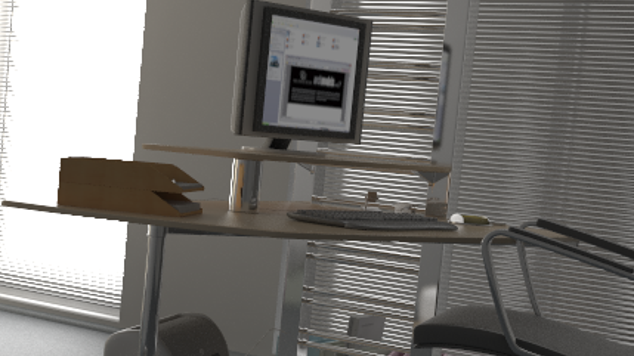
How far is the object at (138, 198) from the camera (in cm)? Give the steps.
Edges: (57, 194), (201, 207)
Actual size ≈ 35.6 cm
Size in the image = √((201 - 57)² + (207 - 194)²) = 145 px
Focal length ≈ 1310 px
Distance from the camera = focal length · actual size / size in the image = 1310 · 35.6 / 145 = 321.6 cm
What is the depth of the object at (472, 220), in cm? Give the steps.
Edges: (448, 218), (490, 220)
Actual size ≈ 12.3 cm
Size in the image = √((490 - 448)² + (220 - 218)²) = 42 px
Distance from the camera = focal length · actual size / size in the image = 1310 · 12.3 / 42 = 383.6 cm
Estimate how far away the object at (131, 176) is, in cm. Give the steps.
Edges: (59, 173), (199, 182)
Actual size ≈ 34.5 cm
Size in the image = √((199 - 59)² + (182 - 173)²) = 140 px
Distance from the camera = focal length · actual size / size in the image = 1310 · 34.5 / 140 = 322.8 cm
